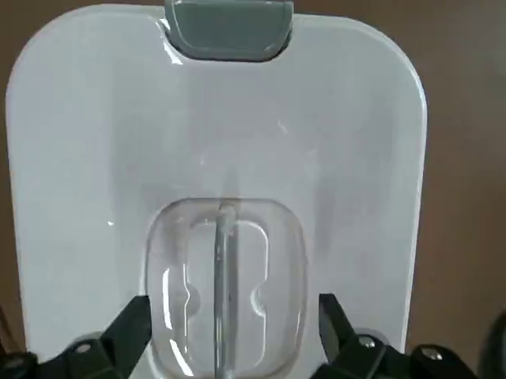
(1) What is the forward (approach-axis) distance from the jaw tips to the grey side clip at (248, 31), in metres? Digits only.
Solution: 0.013
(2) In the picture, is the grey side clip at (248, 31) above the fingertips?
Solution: yes
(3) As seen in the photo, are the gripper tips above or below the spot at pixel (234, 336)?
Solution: above
